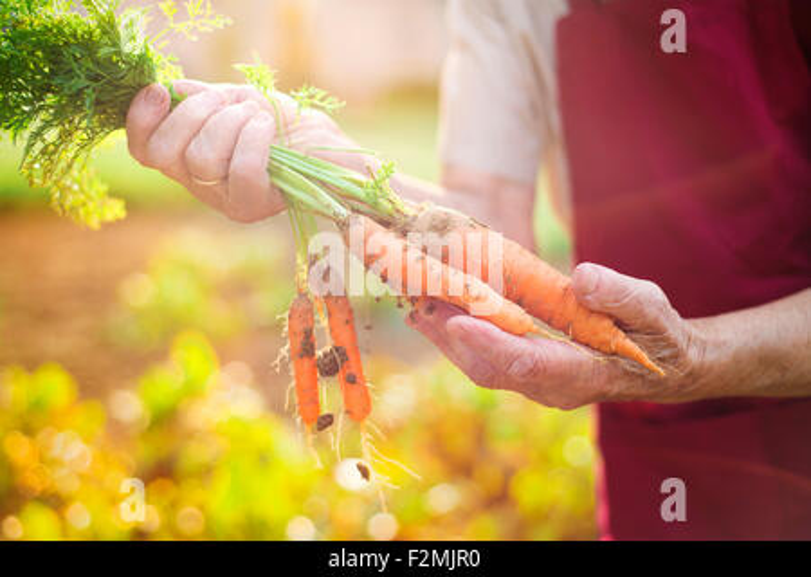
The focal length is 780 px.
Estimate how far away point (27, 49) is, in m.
0.39
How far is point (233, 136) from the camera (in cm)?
41.5
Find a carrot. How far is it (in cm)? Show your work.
Pixel: (532, 285)
Opposite edges: (424, 210), (662, 375)
Apparent span = √((662 − 424)² + (375 − 210)²) = 290 px
Real span ≈ 17.0 cm
Depth = focal length × real span / apparent span = 780 × 17.0 / 290 = 45.7 cm
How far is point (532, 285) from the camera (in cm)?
46.4
